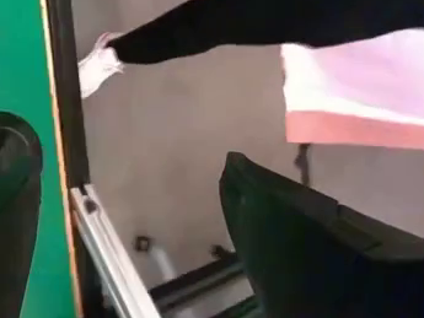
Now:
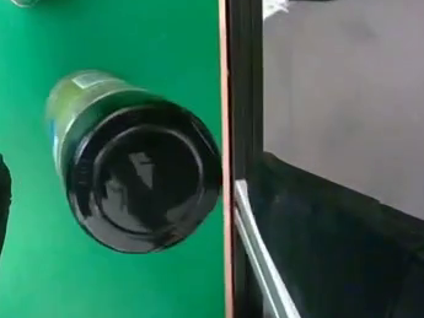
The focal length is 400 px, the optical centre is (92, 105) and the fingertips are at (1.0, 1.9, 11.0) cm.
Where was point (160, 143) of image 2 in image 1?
[5, 138]
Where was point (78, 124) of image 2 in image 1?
out of view
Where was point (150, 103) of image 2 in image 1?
out of view
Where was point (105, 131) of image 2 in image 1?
out of view
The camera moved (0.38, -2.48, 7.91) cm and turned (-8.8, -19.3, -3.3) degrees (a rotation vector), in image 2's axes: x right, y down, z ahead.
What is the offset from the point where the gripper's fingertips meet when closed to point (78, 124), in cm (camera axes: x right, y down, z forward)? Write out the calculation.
In image 1: out of view, so can't triangulate
Estimated depth ≈ 11.1 cm
Right of the camera = (x - centre x) * depth / focal length = (78 - 92) * 11.1 / 400 = -0.4 cm
Down from the camera = (y - centre y) * depth / focal length = (124 - 105) * 11.1 / 400 = 0.5 cm
From the fingertips = (right, down, depth) - fingertips = (-0.4, 0.5, 11.1) - (1.0, 1.9, 11.0) = (-1.4, -1.4, 0.1) cm
Would the fingertips close on that exact spot? maybe
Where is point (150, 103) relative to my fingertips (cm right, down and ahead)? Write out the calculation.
In image 1: out of view, so can't triangulate
Estimated depth ≈ 10.4 cm
Right of the camera = (x - centre x) * depth / focal length = (150 - 92) * 10.4 / 400 = 1.5 cm
Down from the camera = (y - centre y) * depth / focal length = (103 - 105) * 10.4 / 400 = -0.1 cm
From the fingertips = (right, down, depth) - fingertips = (1.5, -0.1, 10.4) - (1.0, 1.9, 11.0) = (0.5, -2.0, -0.6) cm
Would the fingertips close on that exact spot? no
